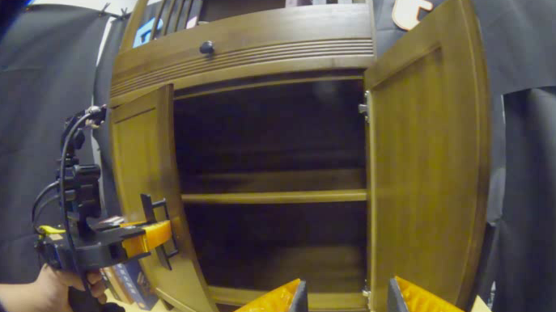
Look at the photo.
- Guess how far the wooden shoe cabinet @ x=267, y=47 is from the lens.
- 403 millimetres.
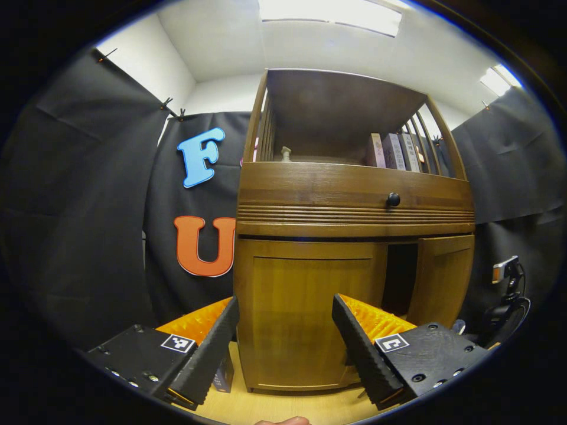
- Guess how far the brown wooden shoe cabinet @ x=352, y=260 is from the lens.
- 292 millimetres.
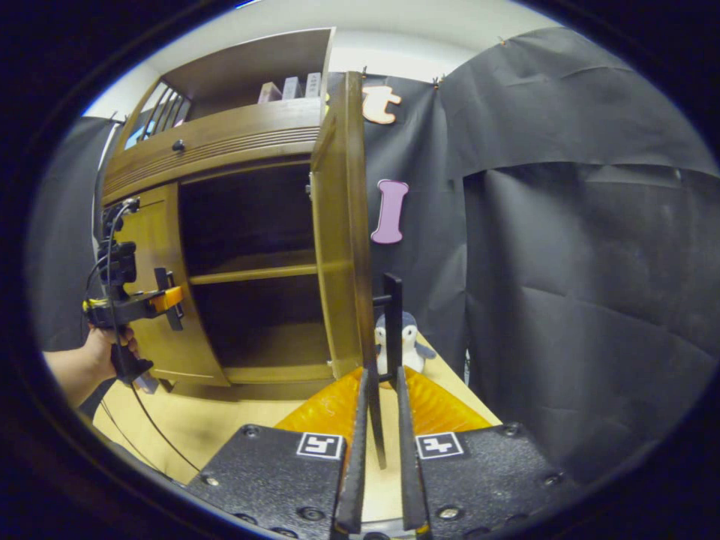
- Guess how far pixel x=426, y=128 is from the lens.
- 933 millimetres.
